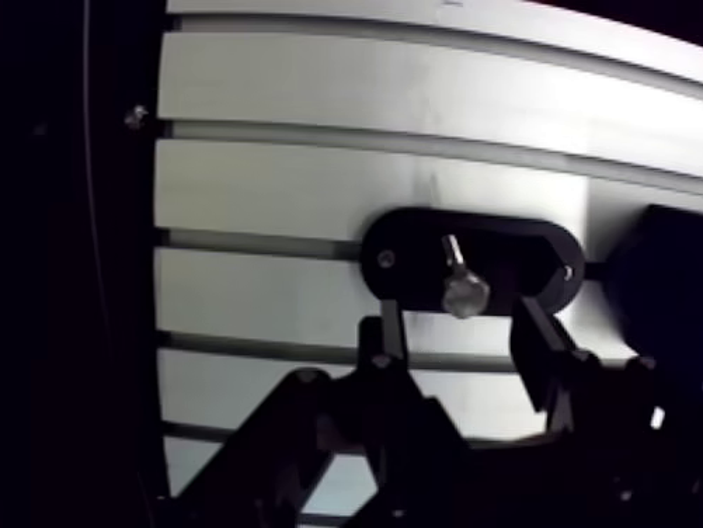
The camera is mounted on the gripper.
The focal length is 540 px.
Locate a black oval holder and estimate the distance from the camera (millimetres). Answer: <397, 253>, 230 mm
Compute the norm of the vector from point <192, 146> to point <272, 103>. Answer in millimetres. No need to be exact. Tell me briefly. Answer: It's about 41 mm.
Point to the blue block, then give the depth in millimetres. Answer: No blue block in view, so I can't say.
